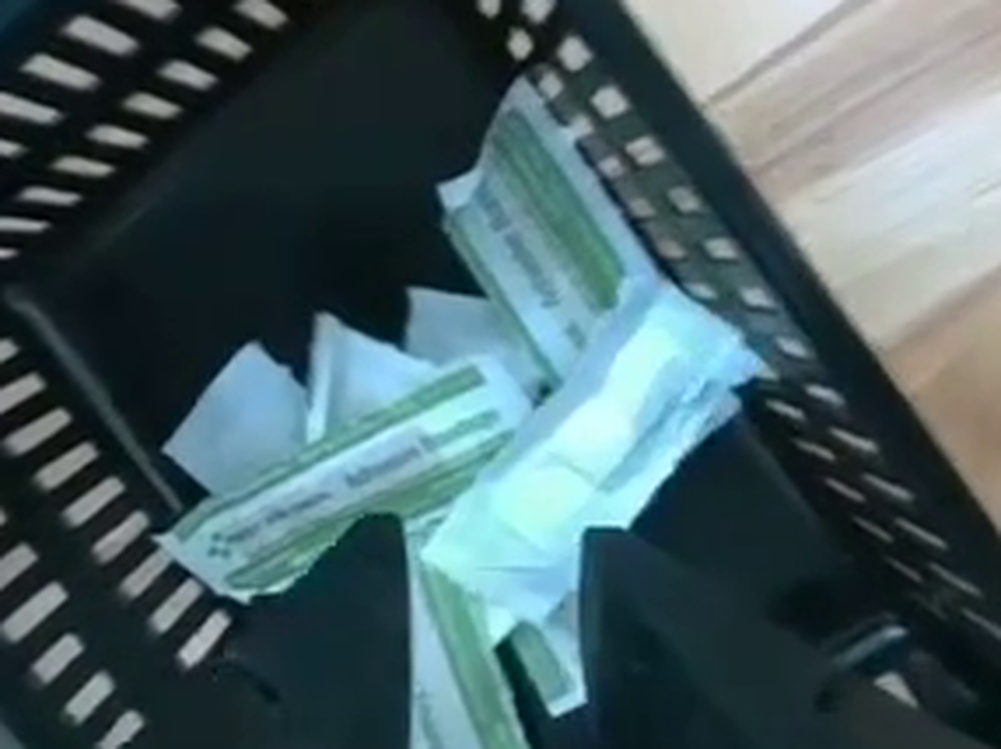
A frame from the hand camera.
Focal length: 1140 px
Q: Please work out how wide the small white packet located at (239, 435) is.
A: 0.9 inches
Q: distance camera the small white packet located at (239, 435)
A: 7.1 inches
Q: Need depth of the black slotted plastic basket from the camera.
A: 6.8 inches
